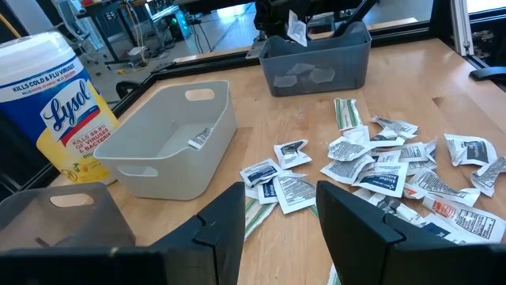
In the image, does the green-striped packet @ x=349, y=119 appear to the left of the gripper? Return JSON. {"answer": false}
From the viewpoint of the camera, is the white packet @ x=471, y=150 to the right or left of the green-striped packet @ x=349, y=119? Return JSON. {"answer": "right"}
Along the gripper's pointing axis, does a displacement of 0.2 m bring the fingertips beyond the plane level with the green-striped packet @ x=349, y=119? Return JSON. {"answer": false}
